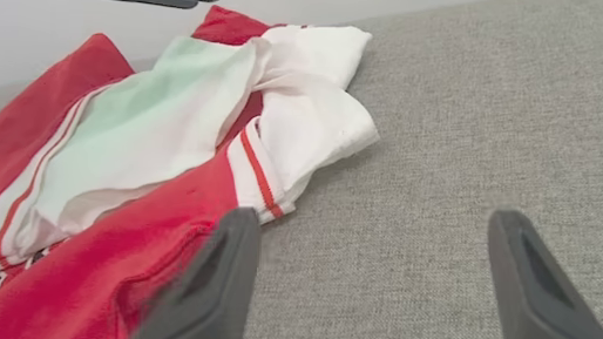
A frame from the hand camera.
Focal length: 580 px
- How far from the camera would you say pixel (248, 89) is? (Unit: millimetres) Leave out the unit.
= 281
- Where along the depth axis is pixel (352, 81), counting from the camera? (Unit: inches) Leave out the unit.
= 12.1
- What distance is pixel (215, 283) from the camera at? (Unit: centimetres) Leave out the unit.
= 8.9
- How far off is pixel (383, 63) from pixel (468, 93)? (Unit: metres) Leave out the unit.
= 0.064
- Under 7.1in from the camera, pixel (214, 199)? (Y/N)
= N
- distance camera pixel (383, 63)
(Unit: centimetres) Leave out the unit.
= 31.4
